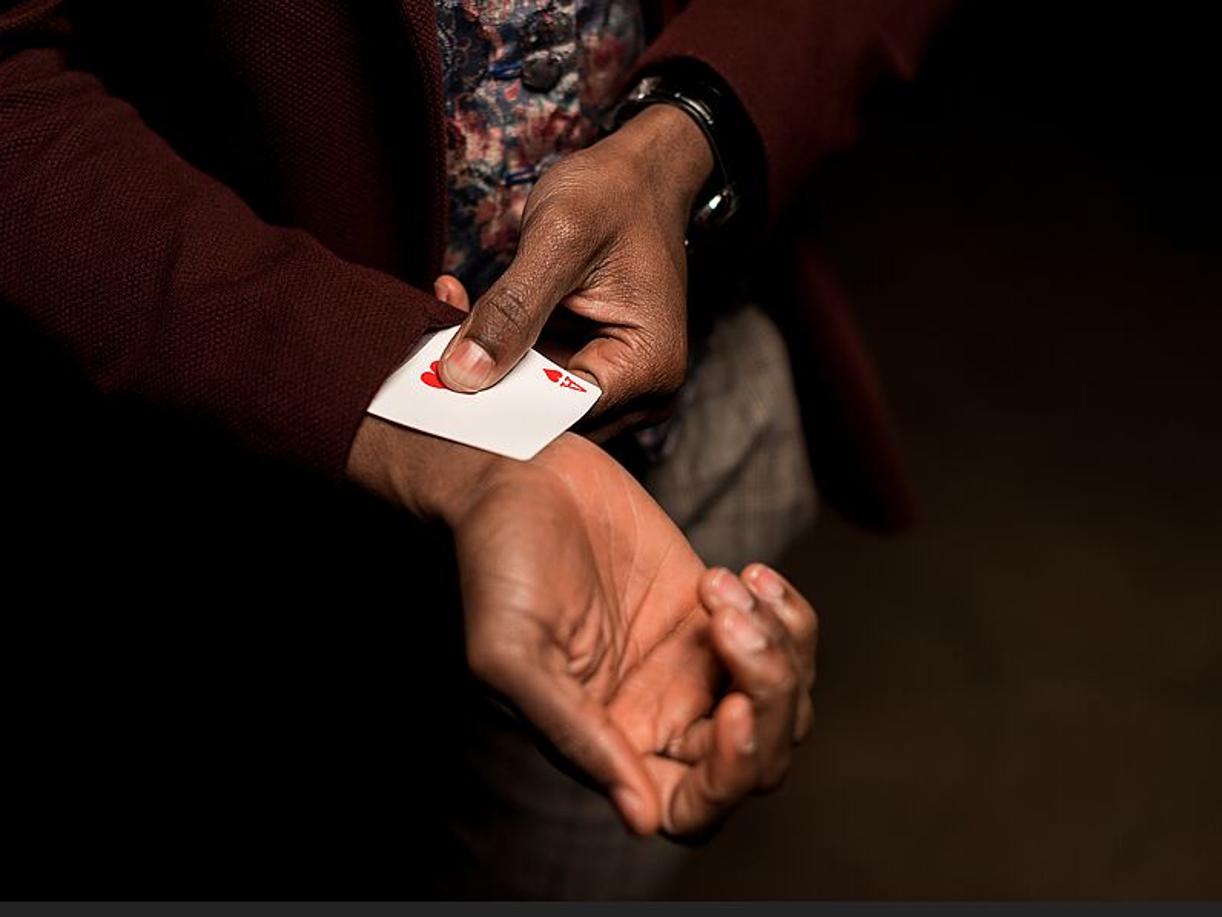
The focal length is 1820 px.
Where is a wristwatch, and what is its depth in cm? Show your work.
Location: (716, 131)
Opposite edges: (663, 68), (743, 201)
Apparent size = sqrt((743 - 663)**2 + (201 - 68)**2) = 155 px
Actual size ~ 5.8 cm
Depth = focal length * actual size / apparent size = 1820 * 5.8 / 155 = 68.1 cm
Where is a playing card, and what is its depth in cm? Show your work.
Location: (488, 409)
Opposite edges: (375, 397), (587, 409)
Apparent size = sqrt((587 - 375)**2 + (409 - 397)**2) = 212 px
Actual size ~ 7.0 cm
Depth = focal length * actual size / apparent size = 1820 * 7.0 / 212 = 60.1 cm
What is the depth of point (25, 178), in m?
0.59
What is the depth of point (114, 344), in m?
0.59
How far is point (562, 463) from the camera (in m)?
0.59
